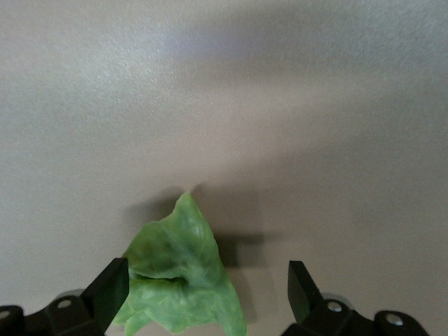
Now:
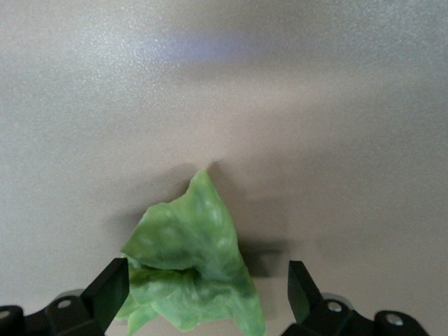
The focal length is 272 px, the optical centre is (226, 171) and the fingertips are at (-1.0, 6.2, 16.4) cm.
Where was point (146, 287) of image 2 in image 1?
[140, 295]
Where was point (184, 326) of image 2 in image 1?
[175, 329]
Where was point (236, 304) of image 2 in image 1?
[219, 308]
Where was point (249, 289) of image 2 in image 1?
[230, 294]
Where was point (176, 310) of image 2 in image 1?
[167, 315]
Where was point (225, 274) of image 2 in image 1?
[208, 281]
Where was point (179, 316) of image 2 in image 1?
[170, 320]
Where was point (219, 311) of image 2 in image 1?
[205, 315]
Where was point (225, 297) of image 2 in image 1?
[209, 302]
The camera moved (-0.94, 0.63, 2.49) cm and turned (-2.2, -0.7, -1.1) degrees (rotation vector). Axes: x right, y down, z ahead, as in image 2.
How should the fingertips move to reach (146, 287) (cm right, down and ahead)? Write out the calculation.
In image 1: (140, 295)
Lens distortion: small
With the camera's turn undone = (140, 295) rotated by (2.2, 0.7, 1.1) degrees = (143, 281)
Shift in y = 281 − 287 = -6 px, too small to triangulate
Depth ≈ 15.0 cm
Right of the camera = (x − centre x) × depth ÷ focal length = (146 − 226) × 15.0 ÷ 272 = -4.4 cm
Down from the camera = (y − centre y) × depth ÷ focal length = (287 − 171) × 15.0 ÷ 272 = 6.4 cm
From the fingertips = (right, down, depth) − fingertips = (-4.4, 6.4, 15.0) − (-1.0, 6.2, 16.4) = (-3.4, 0.2, -1.4) cm
Is that point where the fingertips would close? maybe
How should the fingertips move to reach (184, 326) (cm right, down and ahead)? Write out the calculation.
In image 1: (175, 329)
Lens distortion: small
With the camera's turn undone = (175, 329) rotated by (2.2, 0.7, 1.1) degrees = (177, 314)
Shift in y = 314 − 326 = -12 px
Pixels from centre = 314 − 171 = 143 px
Depth = (focal length × move down − pixels from centre × move ahead) ÷ shift = (272 × 0.63 − 143 × 2.49) ÷ (-12) = (171.36 − 356.07) ÷ (-12) = -184.71 ÷ (-12) = 15.4 cm
Right of the camera = (x − centre x) × depth ÷ focal length = (184 − 226) × 15.4 ÷ 272 = -2.4 cm
Down from the camera = (y − centre y) × depth ÷ focal length = (326 − 171) × 15.4 ÷ 272 = 8.8 cm
From the fingertips = (right, down, depth) − fingertips = (-2.4, 8.8, 15.4) − (-1.0, 6.2, 16.4) = (-1.4, 2.6, -1.0) cm
Is that point where the fingertips would close? no
